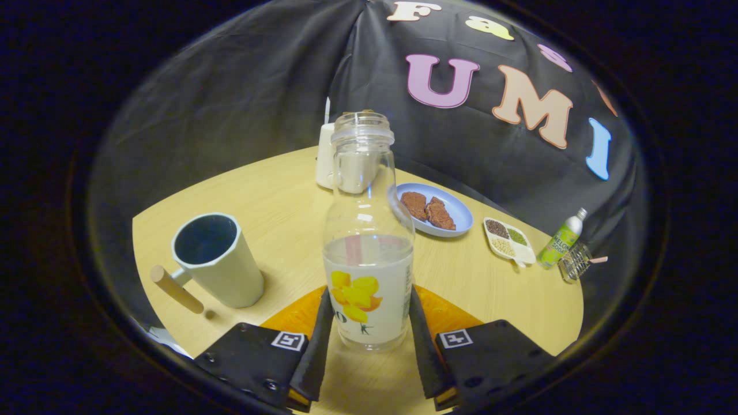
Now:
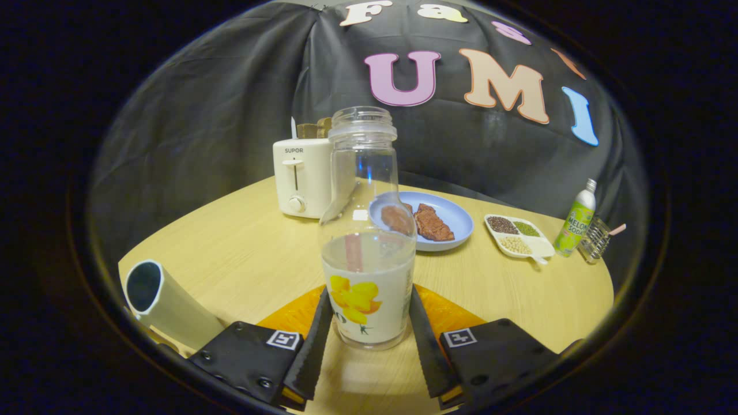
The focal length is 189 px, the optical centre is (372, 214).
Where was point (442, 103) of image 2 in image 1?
[470, 111]
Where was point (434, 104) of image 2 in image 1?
[463, 111]
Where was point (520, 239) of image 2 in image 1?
[508, 243]
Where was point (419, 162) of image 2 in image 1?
[439, 159]
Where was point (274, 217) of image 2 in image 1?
[310, 186]
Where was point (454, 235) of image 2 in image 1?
[455, 227]
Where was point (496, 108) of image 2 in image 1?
[519, 126]
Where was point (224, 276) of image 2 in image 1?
[262, 234]
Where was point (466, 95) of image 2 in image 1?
[494, 109]
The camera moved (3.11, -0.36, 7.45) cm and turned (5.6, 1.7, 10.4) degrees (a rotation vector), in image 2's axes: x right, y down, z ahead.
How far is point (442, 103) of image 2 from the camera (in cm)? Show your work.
Same point in image 1: (470, 111)
Lens distortion: too large to triangulate
Depth by eye ≈ 50.7 cm
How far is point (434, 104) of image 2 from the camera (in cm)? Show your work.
Same point in image 1: (463, 111)
Lens distortion: too large to triangulate
Depth by eye ≈ 52.4 cm
